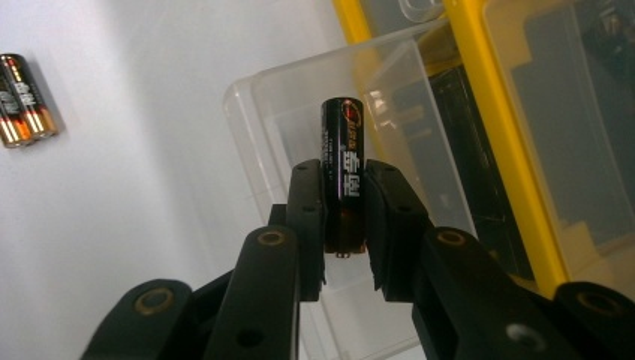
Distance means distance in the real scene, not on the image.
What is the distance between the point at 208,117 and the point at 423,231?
0.579 feet

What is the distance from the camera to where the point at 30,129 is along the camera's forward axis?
0.622ft

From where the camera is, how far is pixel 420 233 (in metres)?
0.079

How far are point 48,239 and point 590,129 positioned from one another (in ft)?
0.940

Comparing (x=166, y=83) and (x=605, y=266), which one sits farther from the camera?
(x=166, y=83)

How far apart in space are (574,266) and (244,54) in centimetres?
21.0

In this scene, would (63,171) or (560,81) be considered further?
(63,171)

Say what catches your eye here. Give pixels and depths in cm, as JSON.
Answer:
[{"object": "battery", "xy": [343, 174], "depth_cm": 10.1}]

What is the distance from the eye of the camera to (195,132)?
0.704 ft

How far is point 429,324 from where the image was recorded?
6.9 centimetres

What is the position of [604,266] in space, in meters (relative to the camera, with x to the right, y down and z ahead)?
(0.106, 0.032, 0.120)

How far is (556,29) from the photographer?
0.391ft

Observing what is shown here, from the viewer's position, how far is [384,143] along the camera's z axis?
0.209m

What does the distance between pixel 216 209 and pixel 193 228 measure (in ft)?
0.063

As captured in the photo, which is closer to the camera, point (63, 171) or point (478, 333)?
point (478, 333)

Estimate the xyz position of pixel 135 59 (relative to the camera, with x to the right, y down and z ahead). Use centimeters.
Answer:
(-11.7, -7.8, 20.9)

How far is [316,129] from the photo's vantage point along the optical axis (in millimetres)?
225

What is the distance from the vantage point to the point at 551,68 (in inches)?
4.67
